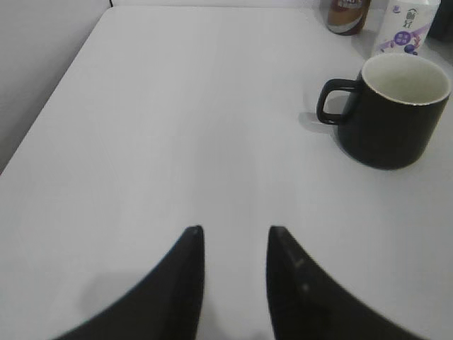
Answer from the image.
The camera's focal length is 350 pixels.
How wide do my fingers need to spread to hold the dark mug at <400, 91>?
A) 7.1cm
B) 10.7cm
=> B
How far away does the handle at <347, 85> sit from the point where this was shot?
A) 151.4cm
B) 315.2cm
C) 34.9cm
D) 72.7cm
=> C
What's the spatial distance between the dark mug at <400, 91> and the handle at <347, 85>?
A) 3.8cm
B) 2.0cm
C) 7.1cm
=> C
